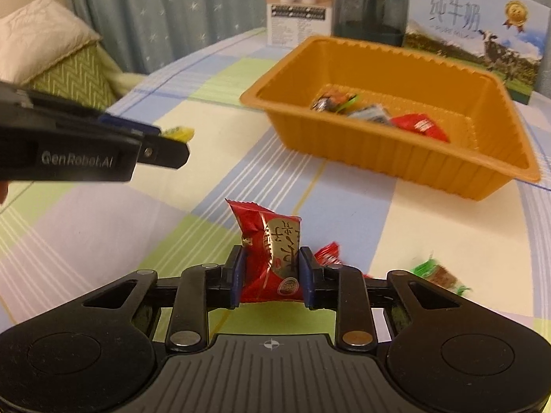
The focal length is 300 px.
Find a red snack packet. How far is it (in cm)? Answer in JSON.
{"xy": [270, 236], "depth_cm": 13.4}
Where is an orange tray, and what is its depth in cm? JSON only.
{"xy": [465, 117], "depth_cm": 32.3}
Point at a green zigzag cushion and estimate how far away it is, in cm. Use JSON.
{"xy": [76, 78], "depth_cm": 82.9}
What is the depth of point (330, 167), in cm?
27.1
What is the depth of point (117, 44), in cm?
106.3
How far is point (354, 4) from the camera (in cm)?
43.6
